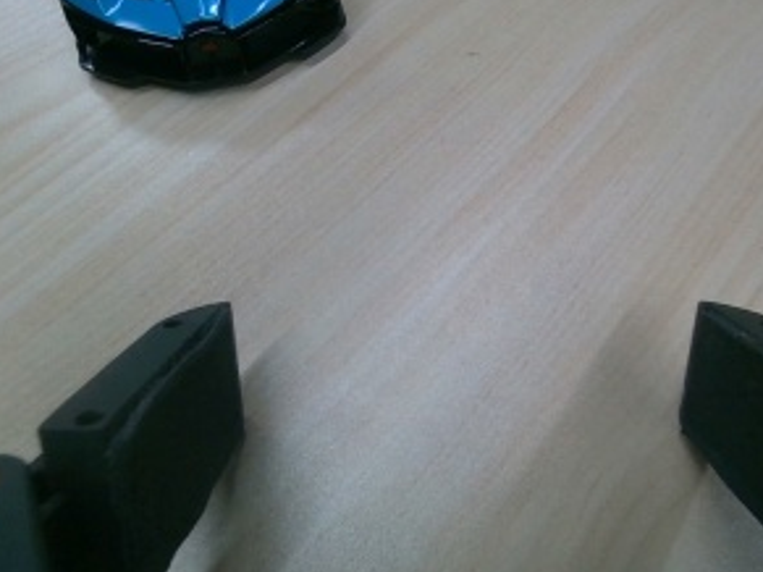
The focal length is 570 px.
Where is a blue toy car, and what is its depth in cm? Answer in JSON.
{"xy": [184, 35], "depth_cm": 13.2}
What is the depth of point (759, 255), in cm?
12.3
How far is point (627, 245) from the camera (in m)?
0.124
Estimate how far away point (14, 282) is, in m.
0.118
